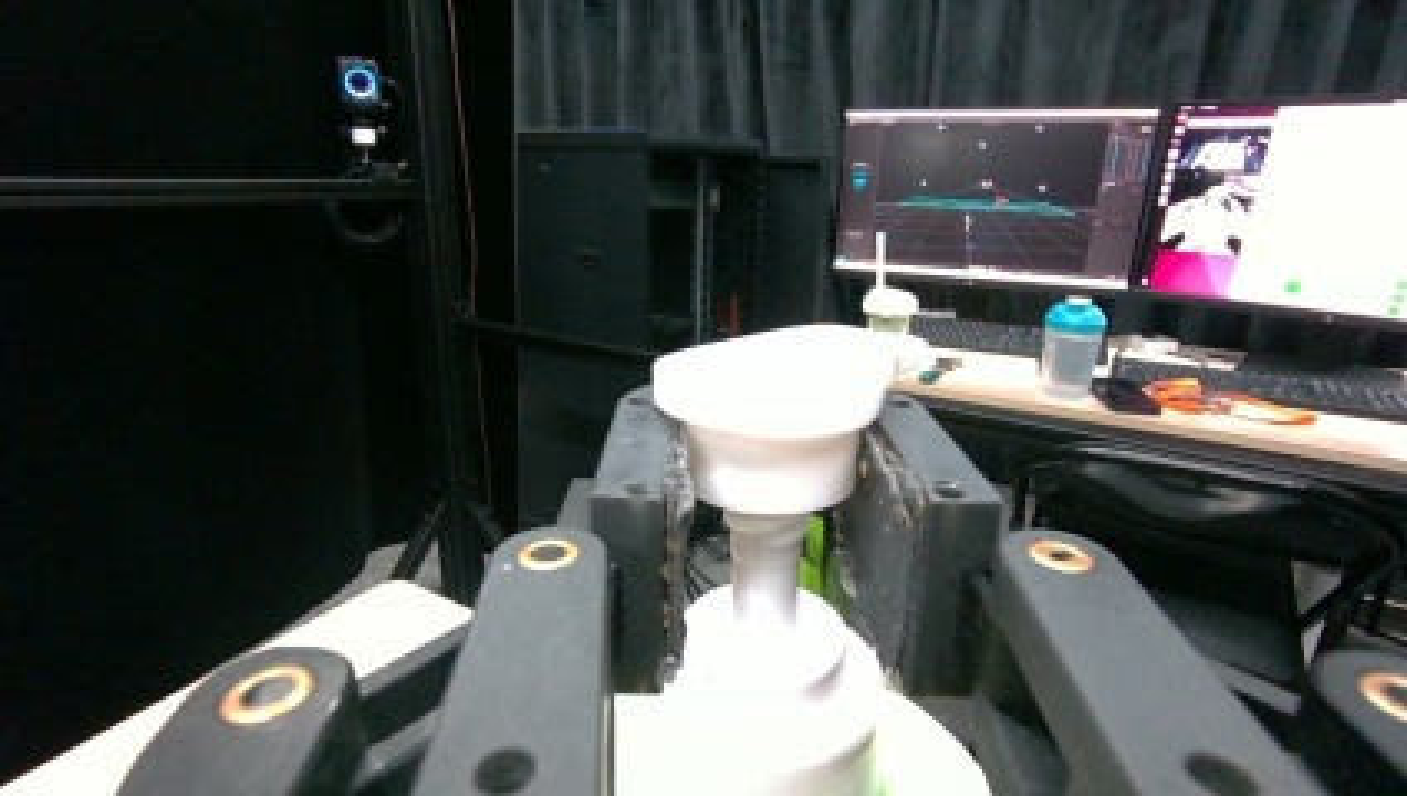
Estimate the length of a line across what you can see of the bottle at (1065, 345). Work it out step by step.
True size: about 7.9 cm
Edges: (1044, 340), (1095, 353)
Size in pixels = sqrt((1095 - 1044)^2 + (353 - 340)^2) = 53 px
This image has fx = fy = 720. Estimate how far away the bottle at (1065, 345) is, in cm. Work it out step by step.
Depth = focal length * true size / size in pixels = 720 * 7.9 / 53 = 107.3 cm
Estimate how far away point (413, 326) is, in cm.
165.6
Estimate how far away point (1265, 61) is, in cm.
153.0
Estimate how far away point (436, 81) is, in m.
1.45
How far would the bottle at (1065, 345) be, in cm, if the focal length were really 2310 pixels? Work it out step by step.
Depth = focal length * true size / size in pixels = 2310 * 7.9 / 53 = 344.3 cm
